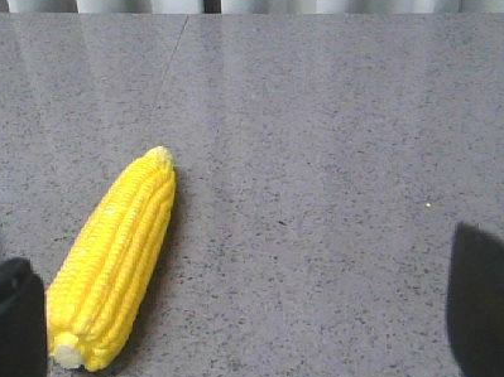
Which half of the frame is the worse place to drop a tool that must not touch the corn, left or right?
left
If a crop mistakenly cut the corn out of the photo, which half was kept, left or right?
right
